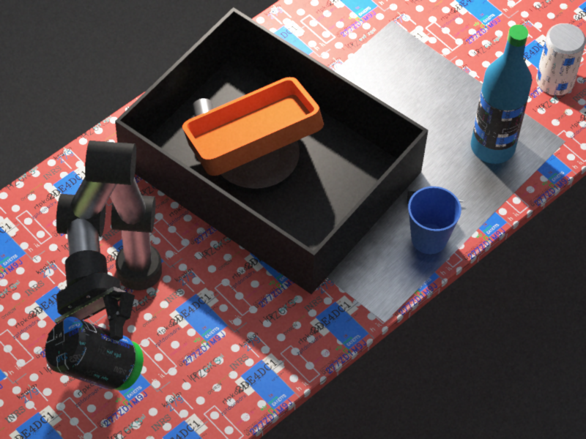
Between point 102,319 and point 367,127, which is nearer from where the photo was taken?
point 102,319

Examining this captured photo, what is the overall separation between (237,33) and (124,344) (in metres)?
0.81

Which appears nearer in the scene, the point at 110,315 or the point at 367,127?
the point at 110,315

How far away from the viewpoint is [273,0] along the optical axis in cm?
381.4

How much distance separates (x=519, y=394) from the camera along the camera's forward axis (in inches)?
129.67

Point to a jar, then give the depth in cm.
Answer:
(93, 355), 212.9 cm

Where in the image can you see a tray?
(253, 126)

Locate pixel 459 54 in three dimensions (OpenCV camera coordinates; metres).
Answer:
(0.290, -0.287, 2.900)

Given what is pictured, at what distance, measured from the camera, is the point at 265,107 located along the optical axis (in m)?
2.75

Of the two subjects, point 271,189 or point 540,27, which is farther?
point 540,27

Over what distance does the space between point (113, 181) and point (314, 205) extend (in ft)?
1.97

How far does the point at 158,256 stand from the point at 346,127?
1.350 ft

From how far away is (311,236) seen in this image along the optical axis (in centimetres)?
268.8

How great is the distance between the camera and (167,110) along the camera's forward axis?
9.138 ft

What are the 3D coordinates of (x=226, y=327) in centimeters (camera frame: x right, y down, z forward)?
(-10.3, 16.8, 259.9)

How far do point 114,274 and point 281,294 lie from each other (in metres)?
0.27

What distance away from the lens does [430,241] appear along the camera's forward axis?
263.6 cm

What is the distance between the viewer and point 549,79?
282.3 centimetres

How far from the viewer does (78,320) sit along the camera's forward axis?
2.14 m
